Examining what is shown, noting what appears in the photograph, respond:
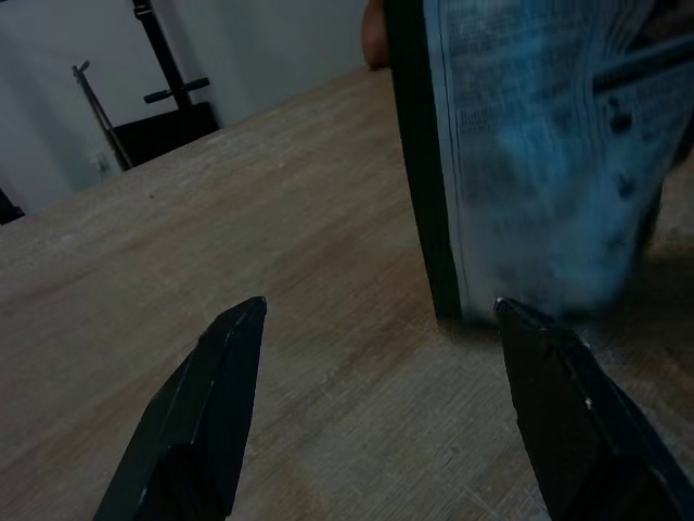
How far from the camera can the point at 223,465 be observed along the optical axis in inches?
2.96

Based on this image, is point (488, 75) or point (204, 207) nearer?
point (488, 75)

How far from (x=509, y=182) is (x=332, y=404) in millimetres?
129

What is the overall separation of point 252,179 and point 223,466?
0.434 meters

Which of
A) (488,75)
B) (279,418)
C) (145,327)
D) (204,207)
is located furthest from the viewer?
(204,207)

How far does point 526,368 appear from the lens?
0.299 feet

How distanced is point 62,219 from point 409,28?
0.520 m

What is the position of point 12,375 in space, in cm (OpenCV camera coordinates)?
(-23.0, 7.4, 29.0)

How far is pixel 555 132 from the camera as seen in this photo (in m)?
0.155

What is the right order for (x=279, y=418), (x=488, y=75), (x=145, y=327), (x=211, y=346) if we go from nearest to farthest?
1. (x=211, y=346)
2. (x=488, y=75)
3. (x=279, y=418)
4. (x=145, y=327)

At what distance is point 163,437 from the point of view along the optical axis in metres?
0.065

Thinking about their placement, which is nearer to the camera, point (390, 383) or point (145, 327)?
point (390, 383)

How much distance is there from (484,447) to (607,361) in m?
0.073

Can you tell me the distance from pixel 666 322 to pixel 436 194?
0.132 meters

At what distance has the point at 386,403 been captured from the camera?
205 millimetres

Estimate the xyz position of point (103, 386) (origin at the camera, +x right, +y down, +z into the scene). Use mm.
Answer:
(-150, 74, 259)

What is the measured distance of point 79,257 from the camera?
1.369ft

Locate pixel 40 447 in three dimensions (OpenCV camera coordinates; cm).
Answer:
(-16.8, 9.8, 23.1)

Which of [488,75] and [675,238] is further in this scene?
[675,238]

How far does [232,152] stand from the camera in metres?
0.575

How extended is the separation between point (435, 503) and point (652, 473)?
0.118 metres

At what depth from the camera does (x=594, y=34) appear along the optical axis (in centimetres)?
13.8

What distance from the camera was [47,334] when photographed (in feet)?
1.051
